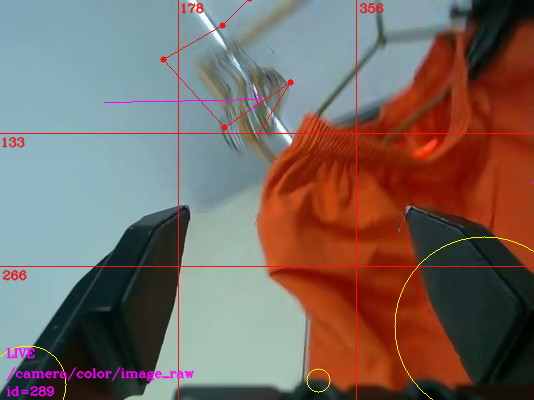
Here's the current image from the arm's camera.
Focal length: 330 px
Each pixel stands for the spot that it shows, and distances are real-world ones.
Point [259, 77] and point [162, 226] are 74.7 centimeters apart.
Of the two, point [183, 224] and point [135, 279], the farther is point [183, 224].
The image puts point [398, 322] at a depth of 23.2 centimeters.
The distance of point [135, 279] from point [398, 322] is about 21.8 centimeters.
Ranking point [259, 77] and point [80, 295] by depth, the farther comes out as point [259, 77].
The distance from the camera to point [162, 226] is 8.2 centimeters.
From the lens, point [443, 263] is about 8.4 centimeters away.
